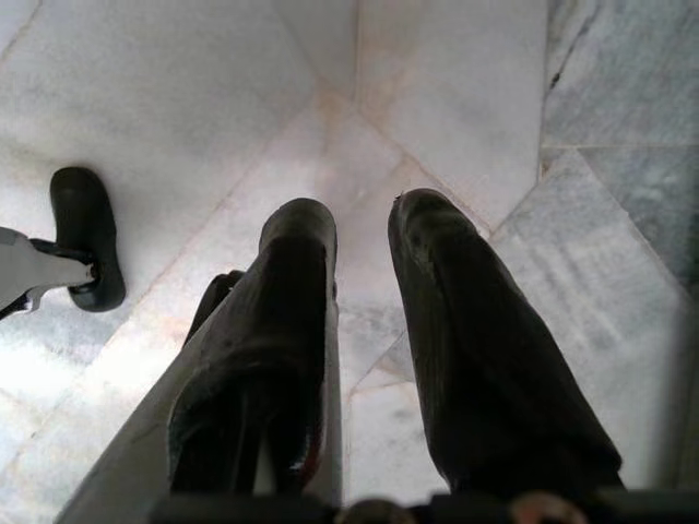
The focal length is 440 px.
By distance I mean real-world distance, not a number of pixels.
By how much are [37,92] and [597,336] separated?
876 millimetres

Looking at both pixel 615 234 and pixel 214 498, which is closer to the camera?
pixel 214 498

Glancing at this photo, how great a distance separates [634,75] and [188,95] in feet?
1.99

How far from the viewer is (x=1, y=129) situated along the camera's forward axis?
58.3 cm

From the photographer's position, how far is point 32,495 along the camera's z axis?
2.234 ft

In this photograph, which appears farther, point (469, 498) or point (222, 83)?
point (222, 83)

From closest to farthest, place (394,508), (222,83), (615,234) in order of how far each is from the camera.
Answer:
(394,508), (222,83), (615,234)

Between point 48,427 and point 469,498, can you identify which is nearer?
point 469,498

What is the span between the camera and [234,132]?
590mm

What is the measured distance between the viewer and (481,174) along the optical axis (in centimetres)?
62.1

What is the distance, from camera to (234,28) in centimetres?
57.2

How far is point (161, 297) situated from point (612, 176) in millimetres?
668

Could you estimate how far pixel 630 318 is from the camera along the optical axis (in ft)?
2.22

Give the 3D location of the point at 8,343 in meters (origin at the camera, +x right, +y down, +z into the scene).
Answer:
(-0.501, 0.130, 0.644)

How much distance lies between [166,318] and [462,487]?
2.012 ft

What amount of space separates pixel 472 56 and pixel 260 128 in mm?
303

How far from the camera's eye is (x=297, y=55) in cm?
58.1

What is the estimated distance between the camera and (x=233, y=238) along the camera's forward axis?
0.61 meters

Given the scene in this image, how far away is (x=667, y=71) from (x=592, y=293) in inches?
12.76

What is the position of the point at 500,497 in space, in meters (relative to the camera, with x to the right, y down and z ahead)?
(0.029, 0.047, 0.084)

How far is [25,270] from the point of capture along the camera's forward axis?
0.45 m

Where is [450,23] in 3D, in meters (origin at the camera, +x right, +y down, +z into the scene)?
(0.137, -0.311, 0.585)

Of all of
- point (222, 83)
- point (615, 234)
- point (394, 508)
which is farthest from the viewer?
point (615, 234)
